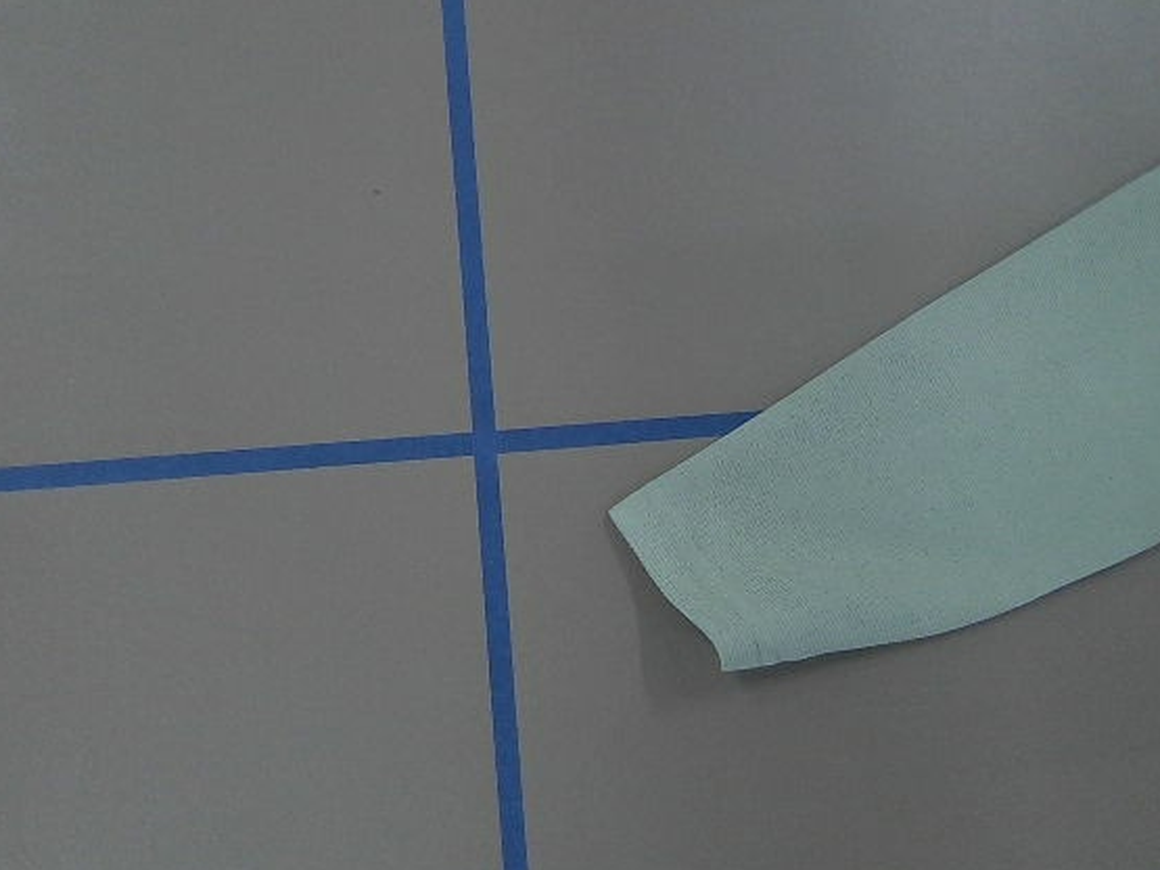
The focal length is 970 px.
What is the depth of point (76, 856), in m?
0.381
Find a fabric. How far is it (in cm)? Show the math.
Position in the image: (1044, 423)
Opposite edges: (923, 311), (1084, 575)
Size in pixels = √((1084 − 923)² + (575 − 311)²) = 309 px
Physical size ≈ 13.6 cm
Distance from the camera = focal length × physical size / size in pixels = 970 × 13.6 / 309 = 42.7 cm
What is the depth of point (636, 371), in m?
0.424
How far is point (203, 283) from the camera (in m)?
0.412
